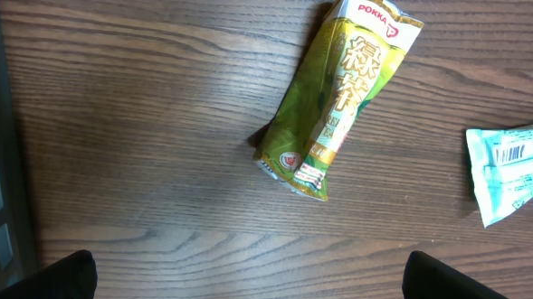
Input: how much do we translate the arm in the plane perpendicular to the gripper's axis to target the green foil drink pouch at (366, 35)
Answer in mm. Just the number. Count right and up as positive.
Output: +73, +64
Input: What lateral offset separates the pale teal plastic packet at (499, 147) from the gripper's fingertips? Answer in mm. Just the number. Count right as positive.
Output: +227
Input: how far ahead along the gripper direction is the green foil drink pouch at (366, 35)
Answer in mm. Just the number.
Output: 117
Input: Would the pale teal plastic packet at (499, 147) remain out ahead of the end effector after it moves 80 millimeters forward?
Output: Yep.
